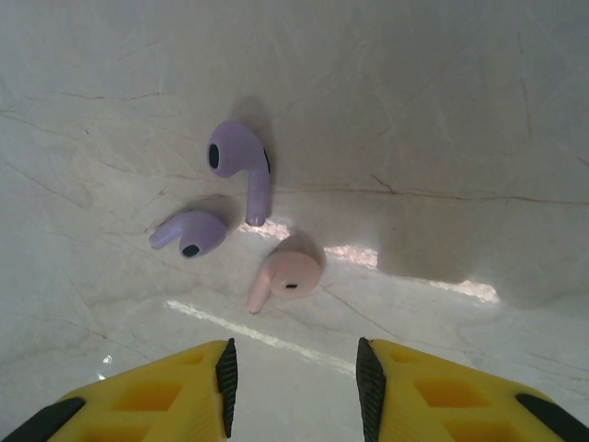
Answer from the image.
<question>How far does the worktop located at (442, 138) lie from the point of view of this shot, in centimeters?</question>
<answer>9 centimeters</answer>
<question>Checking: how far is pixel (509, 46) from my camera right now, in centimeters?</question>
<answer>8 centimeters</answer>
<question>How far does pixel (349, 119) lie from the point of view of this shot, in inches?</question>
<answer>4 inches</answer>
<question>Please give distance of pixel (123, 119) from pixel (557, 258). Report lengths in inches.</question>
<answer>5 inches</answer>
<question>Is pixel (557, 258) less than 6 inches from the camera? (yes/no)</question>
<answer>yes</answer>
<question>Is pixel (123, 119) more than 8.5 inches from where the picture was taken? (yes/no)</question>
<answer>no</answer>
